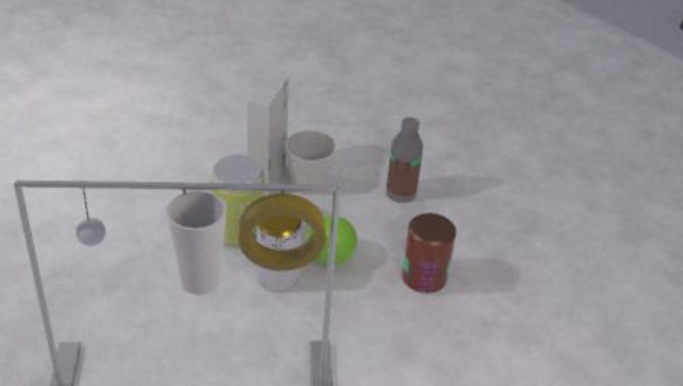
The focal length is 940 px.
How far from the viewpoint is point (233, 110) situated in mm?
1809

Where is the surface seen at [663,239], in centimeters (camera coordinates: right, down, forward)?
(55.6, 8.0, 160.0)

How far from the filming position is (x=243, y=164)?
58.14 inches

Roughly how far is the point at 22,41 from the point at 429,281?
40.56 inches

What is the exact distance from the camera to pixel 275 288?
144.0 cm

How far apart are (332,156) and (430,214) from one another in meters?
0.229

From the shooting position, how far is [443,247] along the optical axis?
1.403 metres

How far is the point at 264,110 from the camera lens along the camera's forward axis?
1.509 meters

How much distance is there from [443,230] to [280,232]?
24.8 centimetres

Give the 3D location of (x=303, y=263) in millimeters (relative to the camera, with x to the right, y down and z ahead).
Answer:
(-45, 84, 1119)

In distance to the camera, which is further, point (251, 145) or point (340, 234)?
point (251, 145)

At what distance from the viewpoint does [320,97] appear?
6.107ft

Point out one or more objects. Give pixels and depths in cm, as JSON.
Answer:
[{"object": "bottle", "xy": [405, 162], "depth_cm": 157.3}, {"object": "ball", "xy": [90, 232], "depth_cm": 108.4}, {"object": "cup", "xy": [197, 243], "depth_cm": 104.0}, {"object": "can", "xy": [429, 252], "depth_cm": 140.5}]

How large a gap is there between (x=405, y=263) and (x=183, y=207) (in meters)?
0.479

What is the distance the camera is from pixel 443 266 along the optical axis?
143.3 cm

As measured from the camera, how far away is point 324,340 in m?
1.240
